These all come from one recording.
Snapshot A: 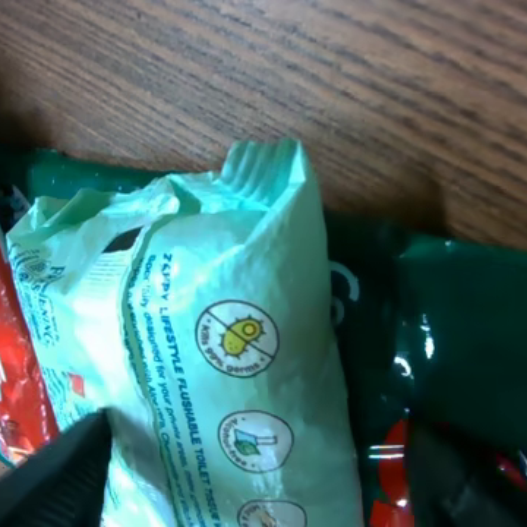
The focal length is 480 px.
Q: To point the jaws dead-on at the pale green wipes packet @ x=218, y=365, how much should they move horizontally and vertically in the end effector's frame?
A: 6 mm left, 27 mm up.
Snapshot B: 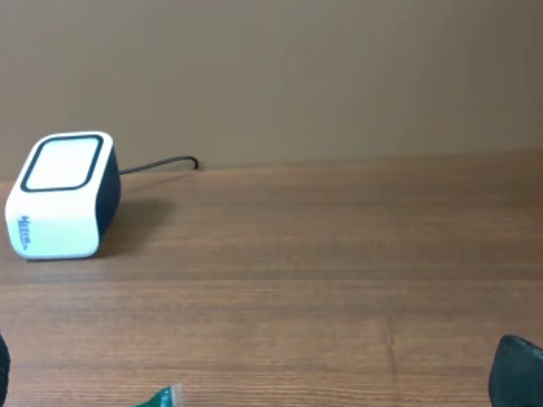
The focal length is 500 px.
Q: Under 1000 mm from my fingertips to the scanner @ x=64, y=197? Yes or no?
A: Yes.
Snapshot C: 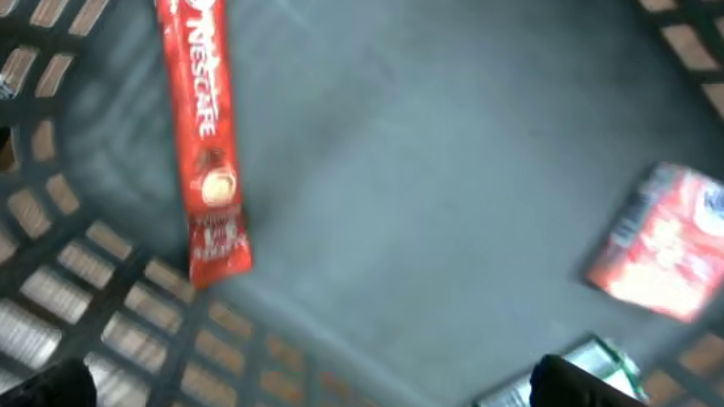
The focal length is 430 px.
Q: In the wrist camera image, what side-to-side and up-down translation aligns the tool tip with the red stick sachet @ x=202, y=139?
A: 50 mm left, 25 mm up.
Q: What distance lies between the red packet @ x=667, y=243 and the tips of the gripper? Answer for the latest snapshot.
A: Approx. 221 mm.
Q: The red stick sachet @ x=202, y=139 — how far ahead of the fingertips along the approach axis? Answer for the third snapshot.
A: Approx. 118 mm.
